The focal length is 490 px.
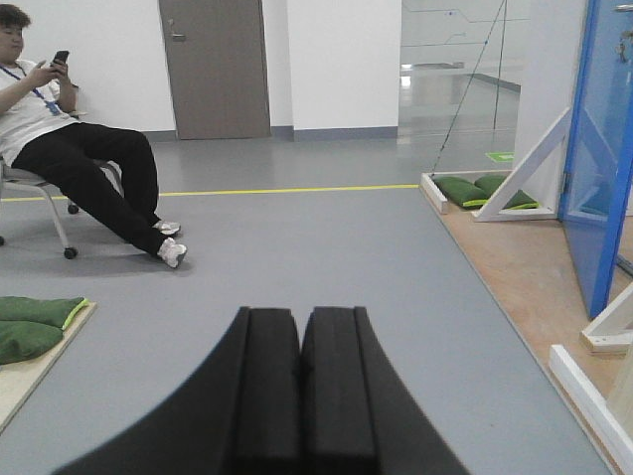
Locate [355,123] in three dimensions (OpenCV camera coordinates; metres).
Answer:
(0.349, -1.028, 4.407)

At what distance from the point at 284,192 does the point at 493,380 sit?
1.95m

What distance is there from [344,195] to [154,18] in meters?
2.62

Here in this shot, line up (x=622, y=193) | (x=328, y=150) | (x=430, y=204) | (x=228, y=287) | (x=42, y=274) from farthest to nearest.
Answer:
1. (x=328, y=150)
2. (x=430, y=204)
3. (x=42, y=274)
4. (x=228, y=287)
5. (x=622, y=193)

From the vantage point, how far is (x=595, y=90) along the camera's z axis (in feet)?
6.41

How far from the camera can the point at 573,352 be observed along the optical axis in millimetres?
1543

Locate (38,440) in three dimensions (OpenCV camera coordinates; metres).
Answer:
(-0.722, 0.527, 1.291)

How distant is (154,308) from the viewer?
73.85 inches

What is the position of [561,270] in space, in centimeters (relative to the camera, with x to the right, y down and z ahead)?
(98.7, 13.3, 203.0)

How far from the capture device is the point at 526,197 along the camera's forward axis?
266.2 cm

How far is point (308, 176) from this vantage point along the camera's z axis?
342.3 cm

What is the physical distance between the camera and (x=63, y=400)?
1.43m

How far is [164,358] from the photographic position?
159.3 centimetres

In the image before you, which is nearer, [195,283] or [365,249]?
[195,283]

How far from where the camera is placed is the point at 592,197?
1842mm

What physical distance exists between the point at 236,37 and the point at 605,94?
3344 millimetres

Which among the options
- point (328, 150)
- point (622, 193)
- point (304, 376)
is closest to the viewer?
point (304, 376)

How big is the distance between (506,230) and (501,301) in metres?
0.68

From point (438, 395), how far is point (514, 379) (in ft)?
0.78

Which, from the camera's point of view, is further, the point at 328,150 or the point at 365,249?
the point at 328,150

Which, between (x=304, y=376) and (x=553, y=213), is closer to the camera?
(x=304, y=376)

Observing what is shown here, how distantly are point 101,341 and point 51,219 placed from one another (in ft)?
4.83

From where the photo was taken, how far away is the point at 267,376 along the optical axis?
98 millimetres
